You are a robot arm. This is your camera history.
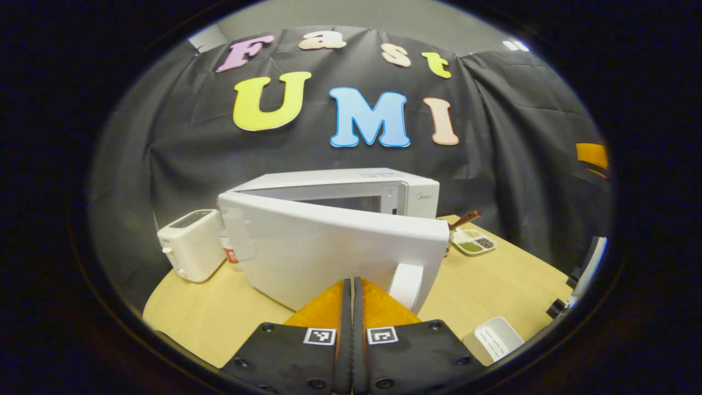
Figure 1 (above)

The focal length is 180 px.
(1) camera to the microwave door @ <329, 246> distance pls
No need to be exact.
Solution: 16 centimetres.
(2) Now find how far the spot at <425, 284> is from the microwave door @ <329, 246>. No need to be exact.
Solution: 10 centimetres.
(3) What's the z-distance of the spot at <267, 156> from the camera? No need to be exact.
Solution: 61 centimetres.
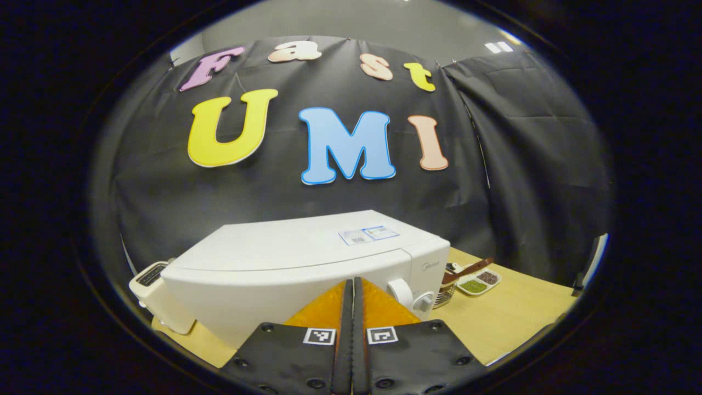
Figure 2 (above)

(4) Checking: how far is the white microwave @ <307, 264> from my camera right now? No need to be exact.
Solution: 19 centimetres.
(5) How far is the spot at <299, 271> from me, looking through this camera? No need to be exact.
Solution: 17 centimetres.
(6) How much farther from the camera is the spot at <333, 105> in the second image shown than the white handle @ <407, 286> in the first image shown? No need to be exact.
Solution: 46 centimetres.
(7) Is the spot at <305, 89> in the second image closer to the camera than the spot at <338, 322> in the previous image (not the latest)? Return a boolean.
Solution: False
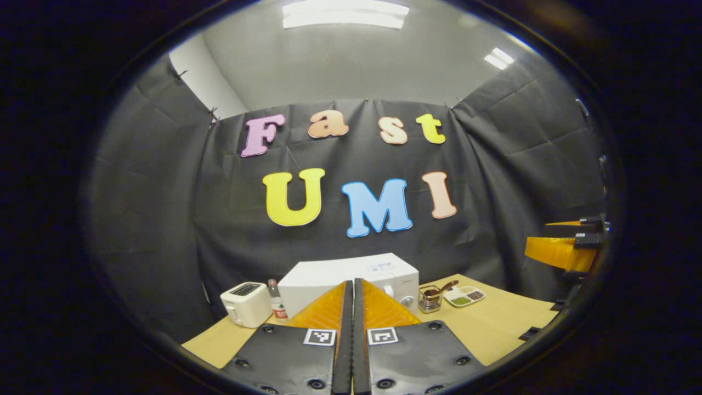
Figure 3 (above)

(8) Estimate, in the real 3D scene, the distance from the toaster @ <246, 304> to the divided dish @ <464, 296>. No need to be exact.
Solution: 86 centimetres.
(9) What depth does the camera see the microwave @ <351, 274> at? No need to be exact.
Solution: 51 centimetres.
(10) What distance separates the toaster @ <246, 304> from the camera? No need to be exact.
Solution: 44 centimetres.
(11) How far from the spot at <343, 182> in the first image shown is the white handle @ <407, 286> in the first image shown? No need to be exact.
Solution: 23 centimetres.
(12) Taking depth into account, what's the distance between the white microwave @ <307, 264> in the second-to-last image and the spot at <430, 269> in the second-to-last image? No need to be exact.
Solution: 17 centimetres.
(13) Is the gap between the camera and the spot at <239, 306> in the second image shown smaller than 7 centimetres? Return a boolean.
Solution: False
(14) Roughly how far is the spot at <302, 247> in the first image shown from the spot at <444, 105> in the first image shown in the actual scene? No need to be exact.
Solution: 103 centimetres.
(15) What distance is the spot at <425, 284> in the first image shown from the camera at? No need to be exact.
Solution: 13 centimetres.
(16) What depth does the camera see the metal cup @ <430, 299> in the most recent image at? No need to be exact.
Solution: 50 centimetres.
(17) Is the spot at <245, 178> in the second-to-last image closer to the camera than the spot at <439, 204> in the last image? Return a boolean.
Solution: True
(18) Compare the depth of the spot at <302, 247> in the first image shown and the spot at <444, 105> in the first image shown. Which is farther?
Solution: The spot at <444, 105> in the first image shown.
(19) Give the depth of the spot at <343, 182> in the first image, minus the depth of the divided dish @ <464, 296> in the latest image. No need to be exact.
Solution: -22 centimetres.
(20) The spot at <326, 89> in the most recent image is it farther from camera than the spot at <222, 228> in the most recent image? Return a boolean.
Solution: True
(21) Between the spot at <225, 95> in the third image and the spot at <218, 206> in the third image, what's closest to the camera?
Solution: The spot at <218, 206> in the third image.
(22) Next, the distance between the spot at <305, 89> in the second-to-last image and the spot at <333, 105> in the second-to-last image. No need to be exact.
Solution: 13 centimetres.
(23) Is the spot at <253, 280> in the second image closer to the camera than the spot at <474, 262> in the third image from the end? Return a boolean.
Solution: True
